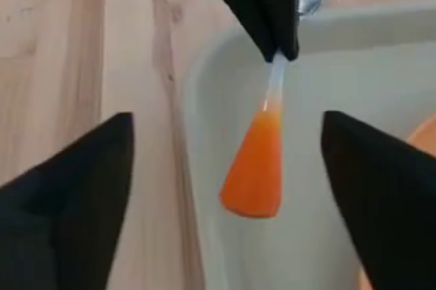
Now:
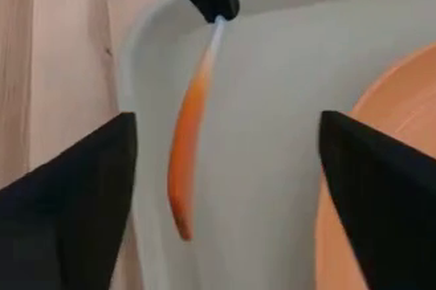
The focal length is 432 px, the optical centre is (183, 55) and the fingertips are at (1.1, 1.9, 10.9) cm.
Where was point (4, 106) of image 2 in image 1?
[78, 120]
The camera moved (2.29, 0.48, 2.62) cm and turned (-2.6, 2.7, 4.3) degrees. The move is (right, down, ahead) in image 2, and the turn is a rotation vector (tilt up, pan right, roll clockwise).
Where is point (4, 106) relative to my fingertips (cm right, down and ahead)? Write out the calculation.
In image 1: (78, 120)
Lens distortion: small
Without the rotation = (78, 120) rotated by (2.6, -2.7, -4.3) degrees = (61, 109)
Shift in x = 61 - 4 = 57 px
Pixels from centre = 61 - 183 = -122 px
Depth = (focal length * move right - pixels from centre * move ahead) / shift = (432 * 2.29 - (-122) * 2.62) / 57 = (989.28 - (-319.64)) / 57 = 1308.92 / 57 = 23.0 cm
Right of the camera = (x - centre x) * depth / focal length = (4 - 183) * 23.0 / 432 = -9.5 cm
Down from the camera = (y - centre y) * depth / focal length = (106 - 55) * 23.0 / 432 = 2.7 cm
Offset = (right, down, depth) - fingertips = (-9.5, 2.7, 23.0) - (1.1, 1.9, 10.9) = (-10.6, 0.8, 12.1) cm
Between the fingers? no
